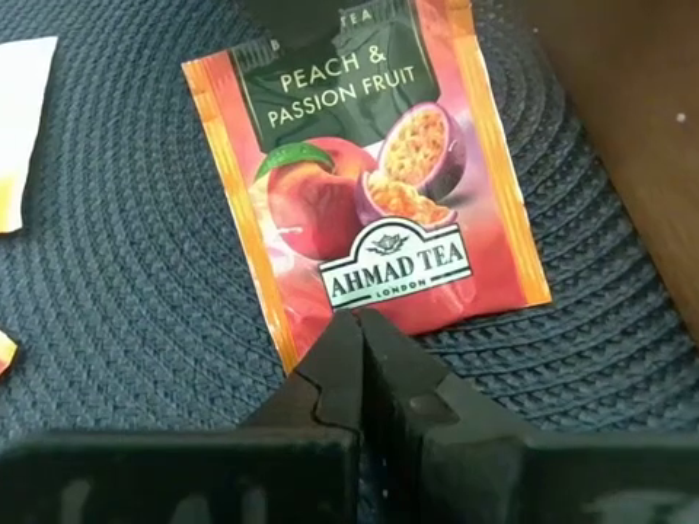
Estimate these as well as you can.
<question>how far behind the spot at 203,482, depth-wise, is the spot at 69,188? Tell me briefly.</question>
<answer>by 9.5 cm</answer>
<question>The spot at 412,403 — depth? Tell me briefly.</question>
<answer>About 6.8 cm.</answer>
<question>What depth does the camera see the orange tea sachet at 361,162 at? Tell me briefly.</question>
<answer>Looks like 10.0 cm.</answer>
